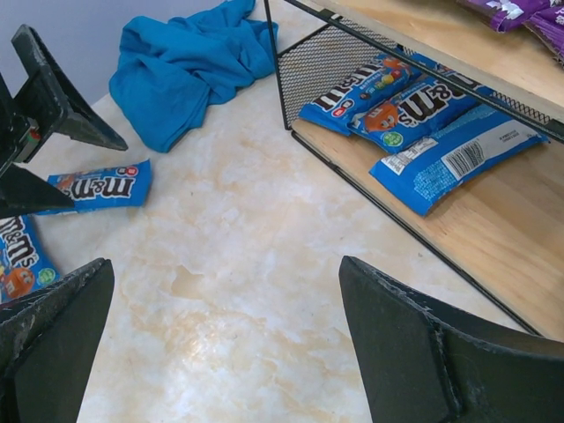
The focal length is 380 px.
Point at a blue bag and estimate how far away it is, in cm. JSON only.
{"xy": [486, 137], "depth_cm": 30.4}
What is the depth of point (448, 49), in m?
0.193
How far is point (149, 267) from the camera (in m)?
0.369
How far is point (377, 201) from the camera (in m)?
0.338
